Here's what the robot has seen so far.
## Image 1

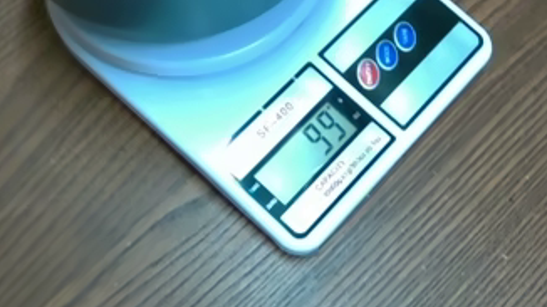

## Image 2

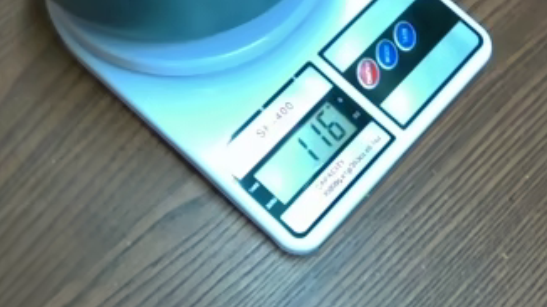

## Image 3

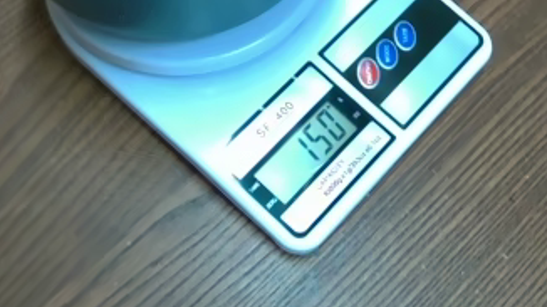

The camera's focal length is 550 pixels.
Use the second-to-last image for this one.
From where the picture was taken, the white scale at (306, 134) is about 26 centimeters away.
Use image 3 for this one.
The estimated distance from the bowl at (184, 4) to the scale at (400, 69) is 12 centimeters.
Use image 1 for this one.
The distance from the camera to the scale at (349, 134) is 26 centimeters.
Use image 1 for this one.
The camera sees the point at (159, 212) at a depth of 26 centimeters.
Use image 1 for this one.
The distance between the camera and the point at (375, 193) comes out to 26 centimeters.
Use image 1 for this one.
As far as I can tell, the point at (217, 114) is 26 centimeters from the camera.
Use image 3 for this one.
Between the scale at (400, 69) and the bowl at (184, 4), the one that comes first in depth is the bowl.
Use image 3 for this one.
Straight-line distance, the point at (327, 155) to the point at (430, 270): 7 centimeters.
